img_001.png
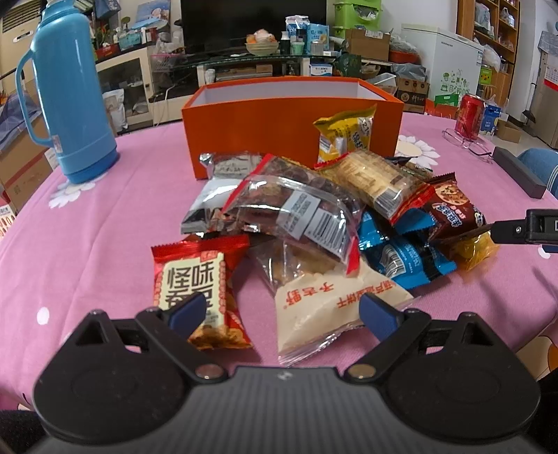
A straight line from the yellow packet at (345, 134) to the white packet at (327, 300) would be 18 centimetres long.
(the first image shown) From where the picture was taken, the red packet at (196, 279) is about 18 centimetres away.
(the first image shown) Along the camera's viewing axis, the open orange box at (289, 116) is 28 centimetres out.
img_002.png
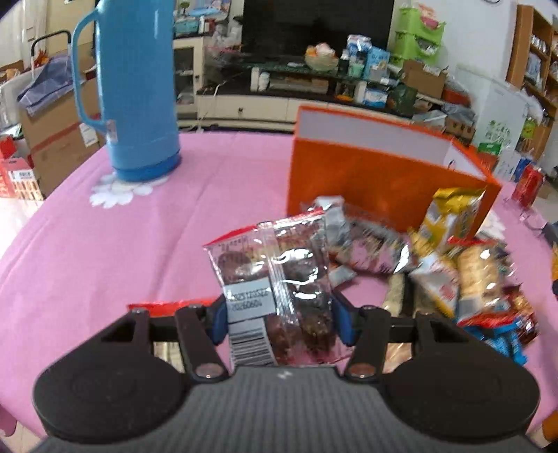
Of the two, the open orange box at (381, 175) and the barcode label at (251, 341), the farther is the open orange box.
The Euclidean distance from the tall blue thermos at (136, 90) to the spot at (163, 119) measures 6 centimetres.
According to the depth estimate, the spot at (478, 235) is 33 centimetres from the camera.
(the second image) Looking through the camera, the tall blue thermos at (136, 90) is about 27 centimetres away.
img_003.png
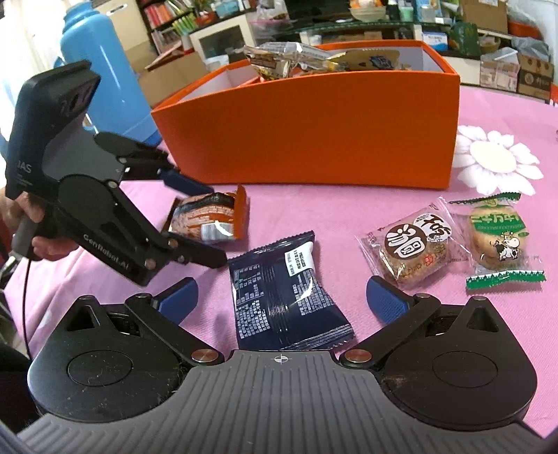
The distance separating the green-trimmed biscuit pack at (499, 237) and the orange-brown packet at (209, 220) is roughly 21 centimetres.
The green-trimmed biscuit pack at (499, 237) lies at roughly 12 centimetres from the camera.
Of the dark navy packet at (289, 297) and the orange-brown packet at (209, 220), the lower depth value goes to the dark navy packet.
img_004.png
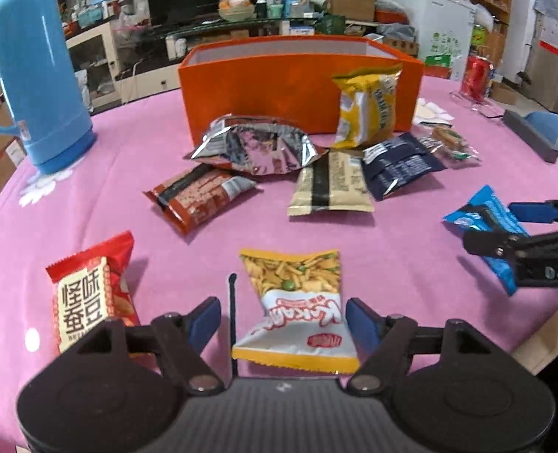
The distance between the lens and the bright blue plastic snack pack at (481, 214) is 18 centimetres.
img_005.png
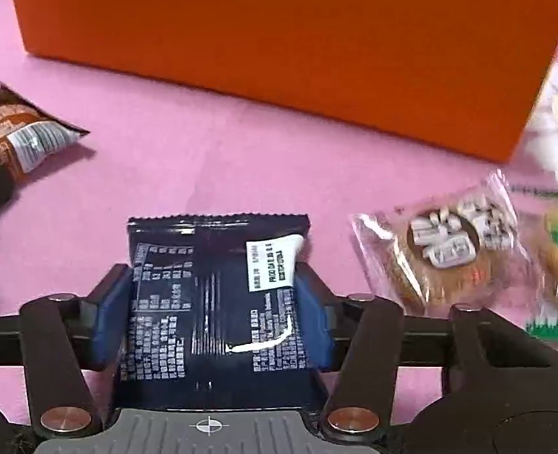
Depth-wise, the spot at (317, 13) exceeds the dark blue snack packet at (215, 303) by 6 centimetres.
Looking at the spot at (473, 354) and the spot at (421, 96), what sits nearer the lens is the spot at (473, 354).
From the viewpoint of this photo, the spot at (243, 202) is 20 centimetres away.
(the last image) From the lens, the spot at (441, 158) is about 22 centimetres away.
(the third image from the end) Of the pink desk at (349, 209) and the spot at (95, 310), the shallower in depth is the spot at (95, 310).
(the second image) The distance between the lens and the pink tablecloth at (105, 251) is 24 centimetres.
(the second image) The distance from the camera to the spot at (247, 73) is 141 centimetres.
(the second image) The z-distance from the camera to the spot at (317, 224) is 14 centimetres.
